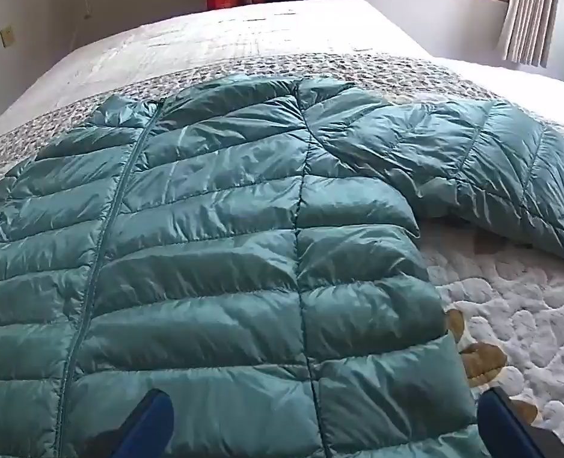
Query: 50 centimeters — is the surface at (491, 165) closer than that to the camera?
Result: yes
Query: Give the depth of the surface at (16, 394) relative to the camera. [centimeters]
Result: I'd say 17.1 centimeters.
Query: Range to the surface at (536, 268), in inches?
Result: About 8.5 inches.
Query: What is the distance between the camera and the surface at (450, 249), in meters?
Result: Roughly 0.236 meters from the viewpoint.
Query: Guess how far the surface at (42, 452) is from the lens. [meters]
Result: It's roughly 0.148 meters from the lens.
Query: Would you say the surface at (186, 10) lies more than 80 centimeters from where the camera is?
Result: yes
